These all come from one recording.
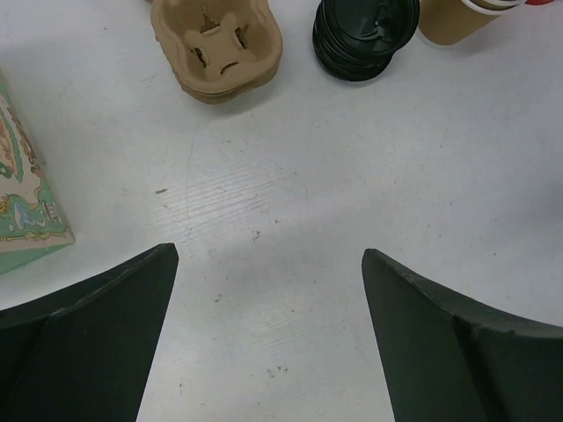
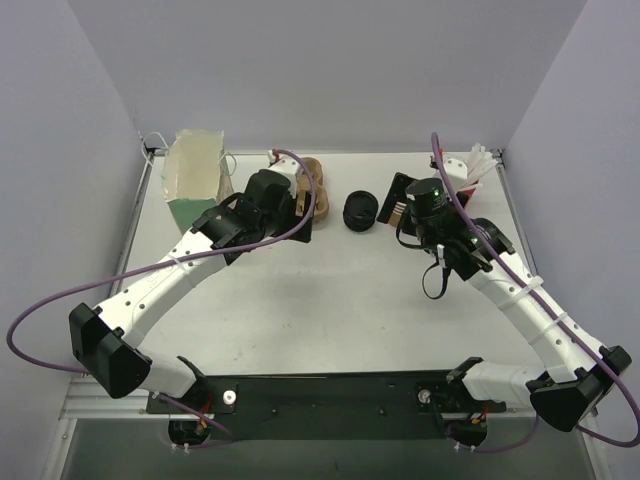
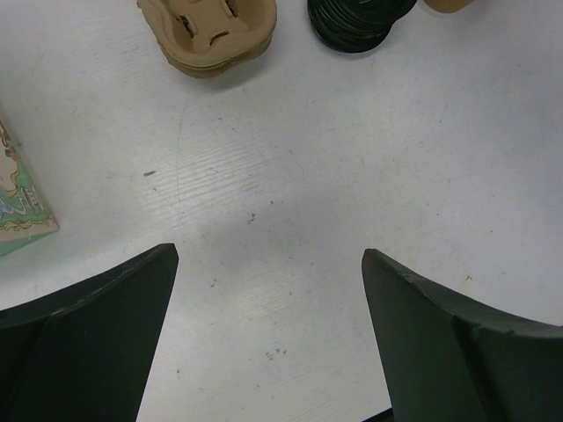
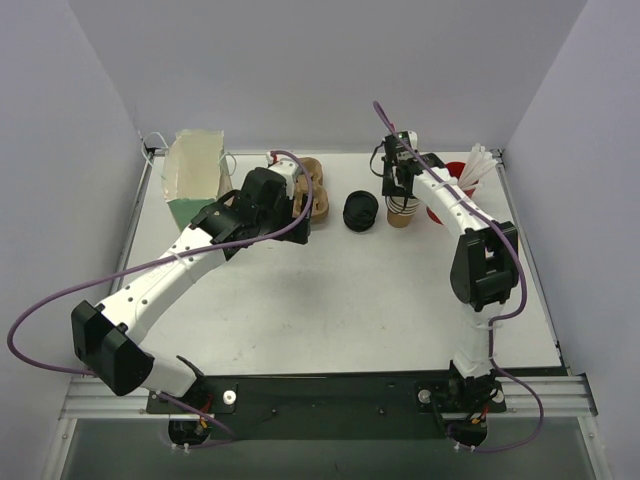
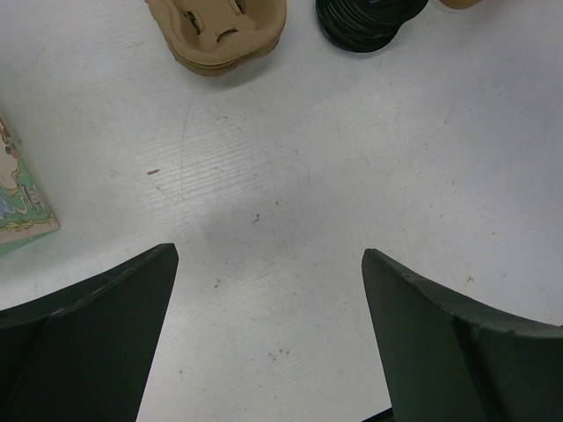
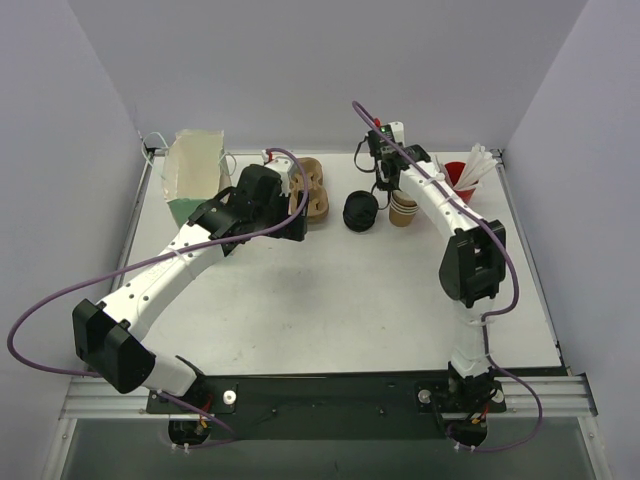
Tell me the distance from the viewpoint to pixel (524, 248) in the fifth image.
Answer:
about 0.415 m
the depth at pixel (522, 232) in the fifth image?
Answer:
about 0.413 m
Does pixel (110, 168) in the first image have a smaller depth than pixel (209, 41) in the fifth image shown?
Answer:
no
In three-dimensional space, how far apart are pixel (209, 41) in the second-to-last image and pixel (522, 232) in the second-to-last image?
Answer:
about 0.412 m
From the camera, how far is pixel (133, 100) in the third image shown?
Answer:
about 0.344 m
